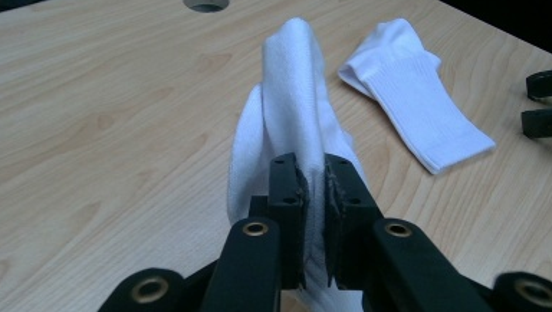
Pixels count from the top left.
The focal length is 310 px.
Q: How much further from the camera does the surface at x=380, y=107 appear to be than the surface at x=485, y=235?
(A) 0.065 m
(B) 0.032 m
A: A
Q: How much further from the camera does the surface at x=130, y=99 appear to be than the surface at x=91, y=237?
(A) 0.067 m
(B) 0.037 m
(C) 0.124 m
(D) 0.020 m
A: A
Q: How much further from the camera does the surface at x=488, y=43 appear to be than the surface at x=78, y=22?
(A) 0.035 m
(B) 0.060 m
(C) 0.101 m
A: B
Q: What's the depth to the surface at x=82, y=265?
(A) 0.093 m
(B) 0.548 m
(C) 0.168 m
(D) 0.304 m
A: C
Q: How far is the surface at x=91, y=237 located from the surface at x=380, y=107?
(A) 0.236 m
(B) 0.139 m
A: A
